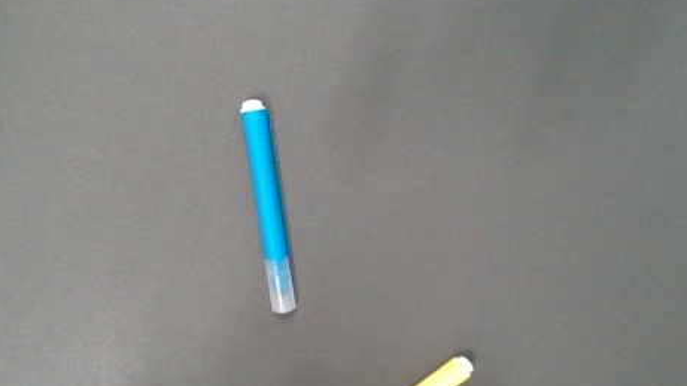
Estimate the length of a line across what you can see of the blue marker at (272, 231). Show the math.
Physical span ~ 13.3 cm
Endpoints: (251, 101), (286, 311)
Span in the image = sqrt((286 - 251)**2 + (311 - 101)**2) = 213 px
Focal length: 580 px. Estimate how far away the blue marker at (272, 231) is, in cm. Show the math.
Depth = focal length * physical span / span in the image = 580 * 13.3 / 213 = 36.2 cm
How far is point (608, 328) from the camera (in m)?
0.394
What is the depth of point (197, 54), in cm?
34.6
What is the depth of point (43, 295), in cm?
36.7
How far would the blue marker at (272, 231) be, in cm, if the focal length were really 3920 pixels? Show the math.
Depth = focal length * physical span / span in the image = 3920 * 13.3 / 213 = 244.8 cm
